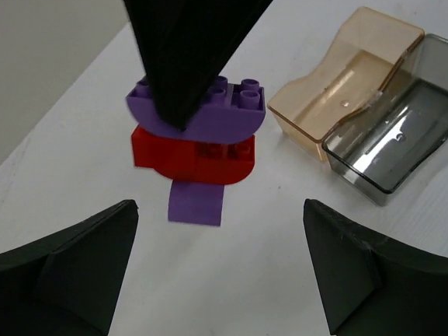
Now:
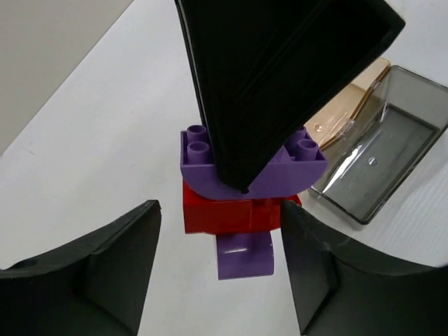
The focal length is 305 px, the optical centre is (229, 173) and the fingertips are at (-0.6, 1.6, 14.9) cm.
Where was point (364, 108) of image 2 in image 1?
[392, 81]
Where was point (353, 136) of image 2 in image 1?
[380, 111]
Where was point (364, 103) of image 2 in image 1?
[392, 75]
